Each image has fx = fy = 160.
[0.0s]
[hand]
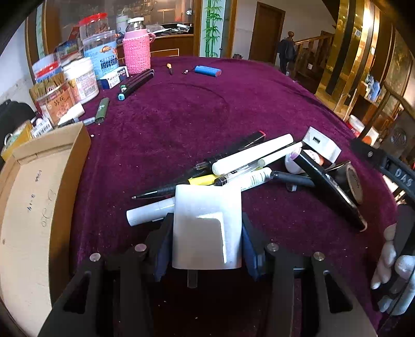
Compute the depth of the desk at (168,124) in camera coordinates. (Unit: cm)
21.4 cm.
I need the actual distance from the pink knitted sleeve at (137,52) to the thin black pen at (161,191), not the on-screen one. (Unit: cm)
43.3 cm.
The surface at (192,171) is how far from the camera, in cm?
14.0 cm.
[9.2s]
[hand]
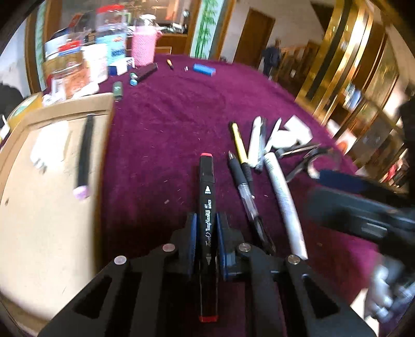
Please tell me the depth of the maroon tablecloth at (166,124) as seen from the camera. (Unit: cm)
22.4 cm.
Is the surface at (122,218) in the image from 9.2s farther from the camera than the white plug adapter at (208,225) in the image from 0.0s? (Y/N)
Y.
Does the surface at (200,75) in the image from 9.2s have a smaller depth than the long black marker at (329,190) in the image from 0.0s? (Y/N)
N.
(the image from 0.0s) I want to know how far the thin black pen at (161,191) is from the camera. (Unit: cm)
12.7 cm.
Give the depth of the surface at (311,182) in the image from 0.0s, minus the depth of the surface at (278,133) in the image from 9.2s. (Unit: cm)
-8.9 cm.
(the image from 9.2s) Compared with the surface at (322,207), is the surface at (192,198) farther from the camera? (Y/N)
Y.
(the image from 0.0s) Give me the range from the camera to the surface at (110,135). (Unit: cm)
19.6 cm.
